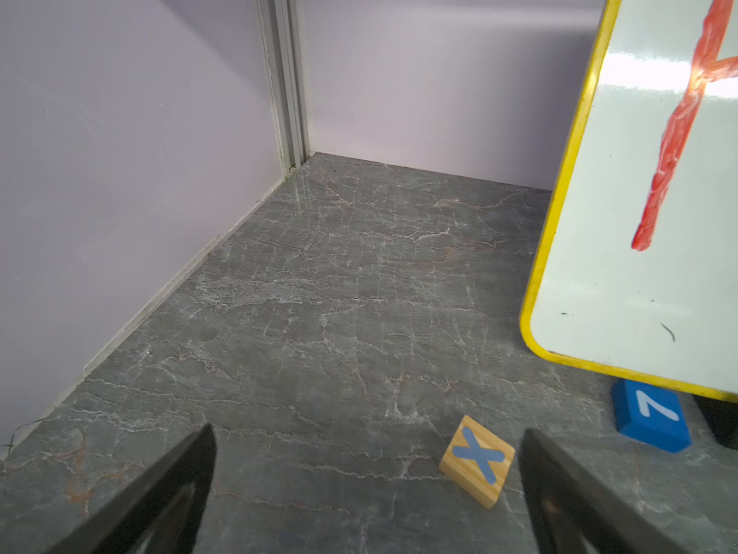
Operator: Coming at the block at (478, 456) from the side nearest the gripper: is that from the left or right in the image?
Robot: Left.
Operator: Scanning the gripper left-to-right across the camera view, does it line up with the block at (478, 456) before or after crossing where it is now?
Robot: After.
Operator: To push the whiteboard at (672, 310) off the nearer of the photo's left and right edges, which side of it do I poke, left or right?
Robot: Left.
